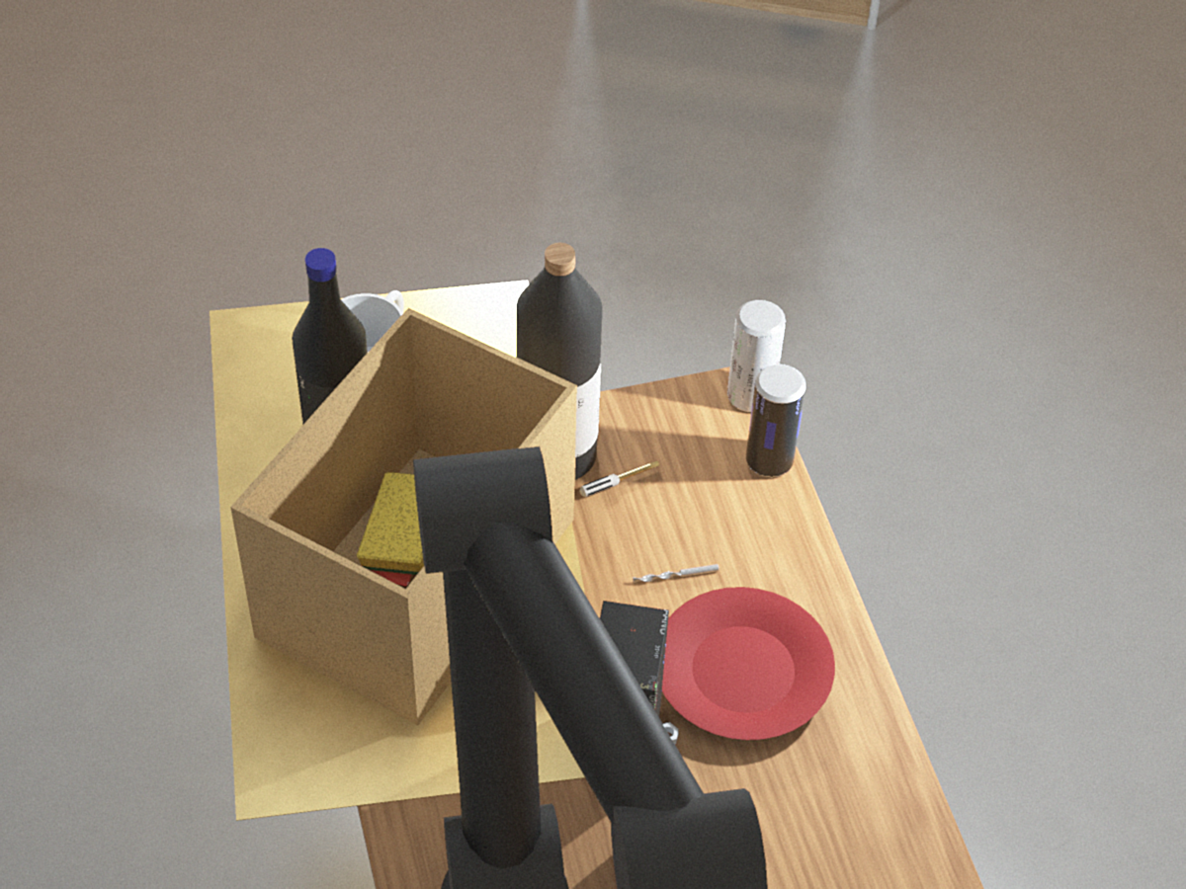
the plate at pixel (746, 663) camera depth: 2.1 metres.
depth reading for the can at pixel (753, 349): 2.3 metres.
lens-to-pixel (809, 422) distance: 3.2 metres.
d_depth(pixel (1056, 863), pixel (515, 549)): 1.2 metres.
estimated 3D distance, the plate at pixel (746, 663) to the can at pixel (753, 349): 0.4 metres.
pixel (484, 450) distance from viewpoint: 2.2 metres.
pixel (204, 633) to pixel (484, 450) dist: 0.9 metres.
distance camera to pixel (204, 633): 2.9 metres.
